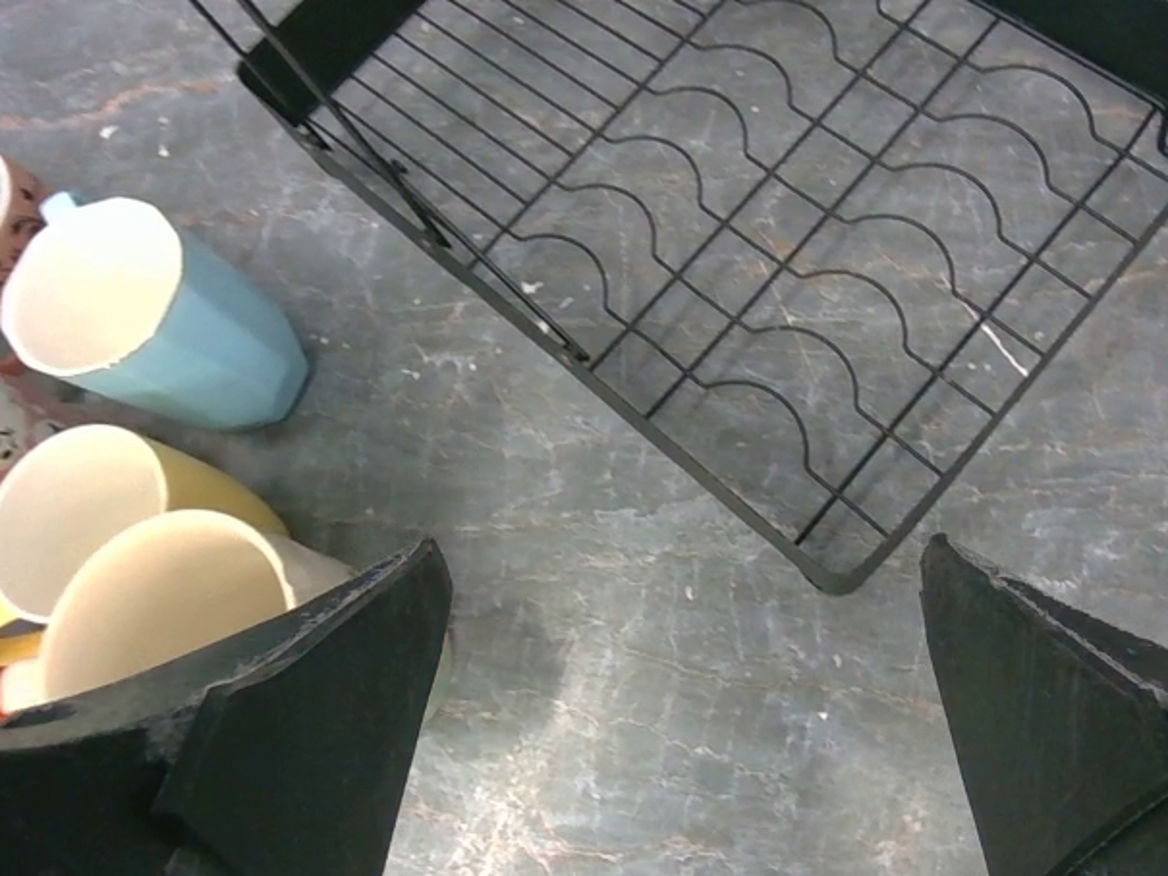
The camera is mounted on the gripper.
If I push the beige cup at (192, 577) from its right side, will it move toward the centre or away from the centre of the photo? -> Away from the centre
Is the pixel column number of the rack at (800, 207) lower than that of the image's centre column? -> No
Is the part of the rack at (800, 207) lost if only the left half of the frame is kept? -> Yes
If y grows downward from the top of the photo, does the blue cup at (134, 317) have a smaller y than the beige cup at (192, 577)? -> Yes
